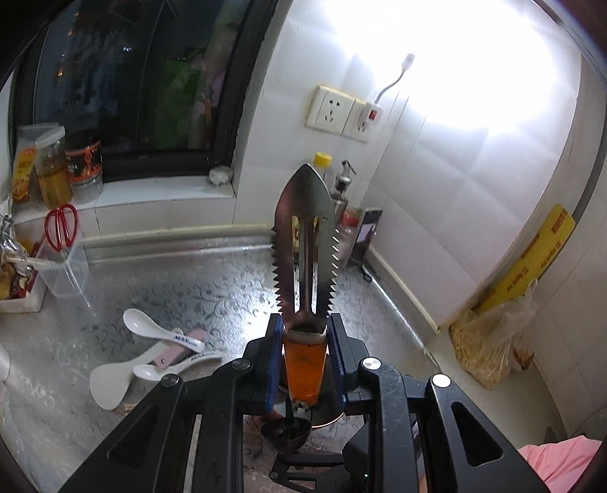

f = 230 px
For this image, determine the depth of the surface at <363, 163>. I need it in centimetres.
Depth: 52.1 centimetres.

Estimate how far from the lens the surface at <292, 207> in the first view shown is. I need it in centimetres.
It's about 8.8 centimetres away.

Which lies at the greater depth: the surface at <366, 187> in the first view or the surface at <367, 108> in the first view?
The surface at <366, 187> in the first view is farther.

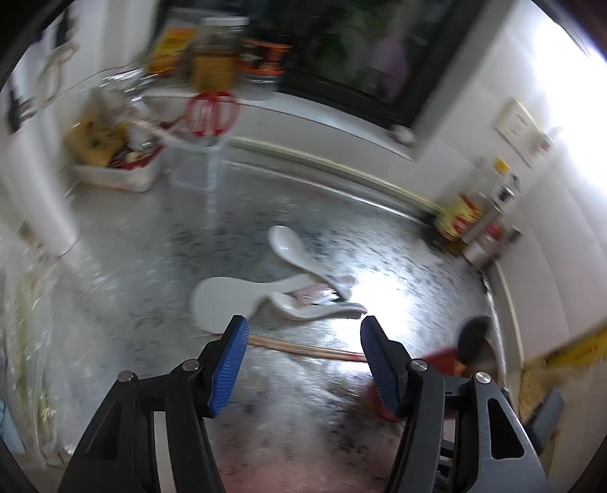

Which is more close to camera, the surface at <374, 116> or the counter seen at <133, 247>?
Should be the counter seen at <133, 247>.

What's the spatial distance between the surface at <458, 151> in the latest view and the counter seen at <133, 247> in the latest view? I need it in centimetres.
It comes to 57.9 centimetres.

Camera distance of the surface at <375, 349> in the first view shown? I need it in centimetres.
It's about 42.6 centimetres away.

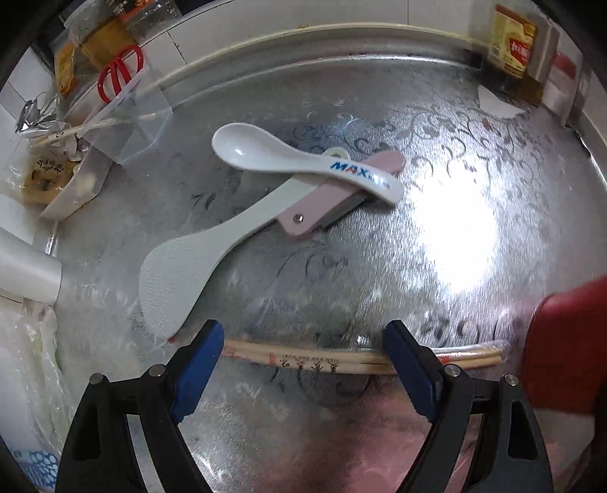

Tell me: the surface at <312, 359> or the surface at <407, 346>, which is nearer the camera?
Looks like the surface at <407, 346>.

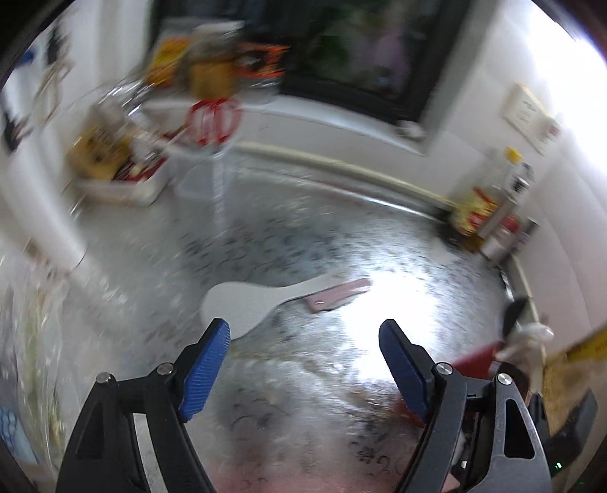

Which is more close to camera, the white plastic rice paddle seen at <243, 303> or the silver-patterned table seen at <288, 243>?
The closer one is the white plastic rice paddle.

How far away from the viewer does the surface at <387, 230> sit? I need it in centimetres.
Its depth is about 40.8 centimetres.

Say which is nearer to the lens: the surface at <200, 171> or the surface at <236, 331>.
It looks like the surface at <236, 331> is nearer.

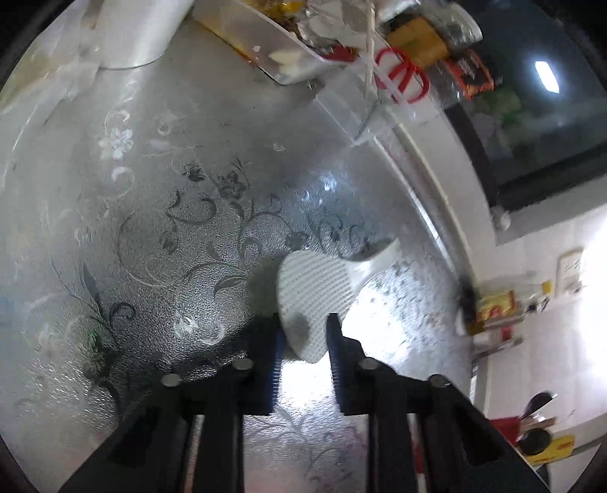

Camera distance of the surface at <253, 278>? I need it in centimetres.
That's 15.7 centimetres.

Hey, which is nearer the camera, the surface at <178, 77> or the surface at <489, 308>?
The surface at <178, 77> is closer to the camera.

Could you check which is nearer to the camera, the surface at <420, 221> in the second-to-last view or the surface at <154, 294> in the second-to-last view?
The surface at <154, 294> in the second-to-last view is nearer the lens.

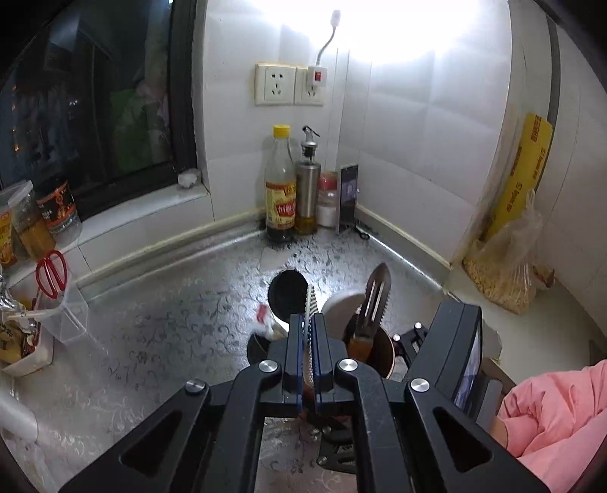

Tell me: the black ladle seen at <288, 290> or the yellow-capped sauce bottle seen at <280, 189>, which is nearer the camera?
The black ladle is closer to the camera.

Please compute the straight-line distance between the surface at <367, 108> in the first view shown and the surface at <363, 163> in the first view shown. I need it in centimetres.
Roughly 15.1 centimetres in a straight line.

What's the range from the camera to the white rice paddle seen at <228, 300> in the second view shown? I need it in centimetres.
The depth is 26.1 centimetres.

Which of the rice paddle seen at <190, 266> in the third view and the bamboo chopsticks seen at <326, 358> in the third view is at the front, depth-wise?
Pretty sure it's the bamboo chopsticks.

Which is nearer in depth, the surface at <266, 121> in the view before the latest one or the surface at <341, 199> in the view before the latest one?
I'd say the surface at <266, 121> in the view before the latest one.

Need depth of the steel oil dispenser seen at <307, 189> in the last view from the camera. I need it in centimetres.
Around 49.7 centimetres.

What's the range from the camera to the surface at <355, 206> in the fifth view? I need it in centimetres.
Looks like 26.3 centimetres.

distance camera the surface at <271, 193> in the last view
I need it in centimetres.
About 45.5 centimetres.

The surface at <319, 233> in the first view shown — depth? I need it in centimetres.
8.7 centimetres.

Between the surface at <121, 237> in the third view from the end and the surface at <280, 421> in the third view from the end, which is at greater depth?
The surface at <121, 237> in the third view from the end is farther.

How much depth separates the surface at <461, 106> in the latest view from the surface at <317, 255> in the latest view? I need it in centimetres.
by 22.5 centimetres

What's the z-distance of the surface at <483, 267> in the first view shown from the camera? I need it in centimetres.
Somewhere near 34.6 centimetres.

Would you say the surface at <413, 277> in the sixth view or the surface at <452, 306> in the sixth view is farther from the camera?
the surface at <413, 277> in the sixth view

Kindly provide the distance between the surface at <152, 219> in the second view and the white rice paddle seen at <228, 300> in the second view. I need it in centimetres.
~17.8 centimetres

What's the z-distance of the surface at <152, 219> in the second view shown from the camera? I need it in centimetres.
Roughly 29.4 centimetres.

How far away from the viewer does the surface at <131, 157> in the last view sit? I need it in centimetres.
Looks like 38.5 centimetres.

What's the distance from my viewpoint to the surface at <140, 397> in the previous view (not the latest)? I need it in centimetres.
Roughly 8.8 centimetres from the viewpoint.

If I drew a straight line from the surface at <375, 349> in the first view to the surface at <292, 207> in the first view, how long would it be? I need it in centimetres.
Looks like 41.8 centimetres.

